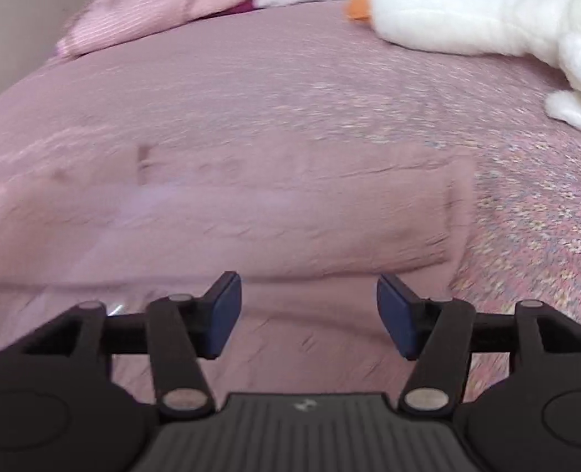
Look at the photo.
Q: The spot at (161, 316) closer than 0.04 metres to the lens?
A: No
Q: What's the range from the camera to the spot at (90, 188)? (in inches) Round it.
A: Looks like 16 inches.
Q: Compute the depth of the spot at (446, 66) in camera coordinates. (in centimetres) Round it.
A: Approximately 47 centimetres.
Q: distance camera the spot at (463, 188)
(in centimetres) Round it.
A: It's about 29 centimetres away.
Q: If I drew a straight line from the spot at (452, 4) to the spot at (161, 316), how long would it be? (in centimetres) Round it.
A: My estimate is 52 centimetres.
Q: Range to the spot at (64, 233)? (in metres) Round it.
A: Somewhere near 0.35 metres.
